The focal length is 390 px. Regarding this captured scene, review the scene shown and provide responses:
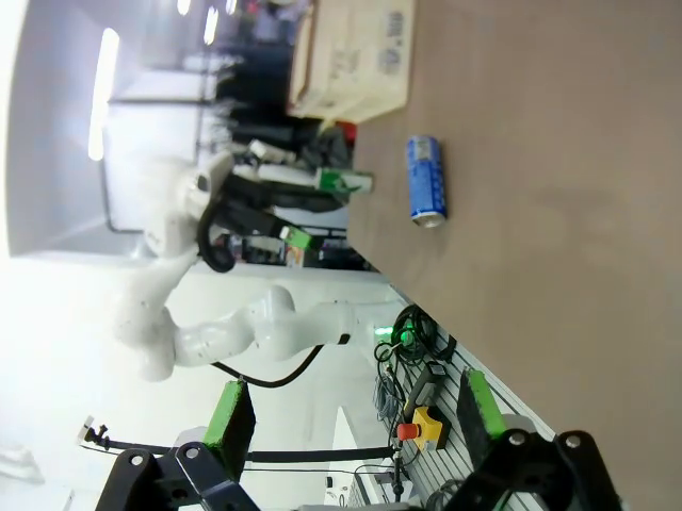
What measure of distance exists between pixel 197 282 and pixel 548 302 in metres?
1.62

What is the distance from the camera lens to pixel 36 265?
1.49 metres

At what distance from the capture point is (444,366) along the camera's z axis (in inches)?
31.60

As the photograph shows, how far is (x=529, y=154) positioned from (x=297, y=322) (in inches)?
24.56

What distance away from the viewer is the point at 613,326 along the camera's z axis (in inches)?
10.45

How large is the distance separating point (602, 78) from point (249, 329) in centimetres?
79.8

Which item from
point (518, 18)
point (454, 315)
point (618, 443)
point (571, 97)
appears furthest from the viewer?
point (454, 315)

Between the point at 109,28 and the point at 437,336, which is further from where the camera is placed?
the point at 109,28

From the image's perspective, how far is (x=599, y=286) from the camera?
285mm

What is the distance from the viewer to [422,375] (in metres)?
0.82

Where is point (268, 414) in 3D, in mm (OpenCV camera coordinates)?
(-381, 778, 1933)

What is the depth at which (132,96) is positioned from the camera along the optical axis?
1.87 m

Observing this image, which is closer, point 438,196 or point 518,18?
point 518,18

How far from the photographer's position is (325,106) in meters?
0.84

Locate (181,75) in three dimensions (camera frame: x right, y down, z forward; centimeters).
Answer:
(-89.0, -106.4, 190.3)

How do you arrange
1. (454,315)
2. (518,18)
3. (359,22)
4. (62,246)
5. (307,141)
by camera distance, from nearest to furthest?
1. (518,18)
2. (454,315)
3. (359,22)
4. (307,141)
5. (62,246)

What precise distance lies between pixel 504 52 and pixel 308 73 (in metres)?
0.38

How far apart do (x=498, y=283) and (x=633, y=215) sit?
20.3 centimetres

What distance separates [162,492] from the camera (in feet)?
0.30

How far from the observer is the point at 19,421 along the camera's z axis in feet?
5.46

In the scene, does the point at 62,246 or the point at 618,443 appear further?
the point at 62,246

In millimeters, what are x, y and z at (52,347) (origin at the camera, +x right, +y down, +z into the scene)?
(-1466, 418, 1599)

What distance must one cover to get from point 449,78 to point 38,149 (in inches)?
82.35
